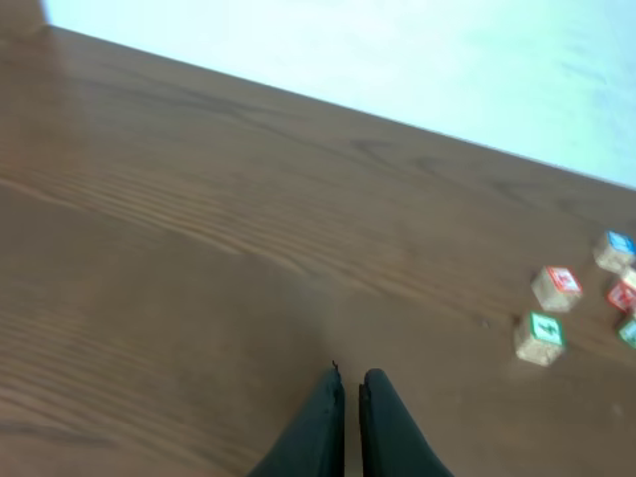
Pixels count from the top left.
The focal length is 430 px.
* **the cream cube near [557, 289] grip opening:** 4.4 cm.
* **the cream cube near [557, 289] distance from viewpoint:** 41.4 cm.
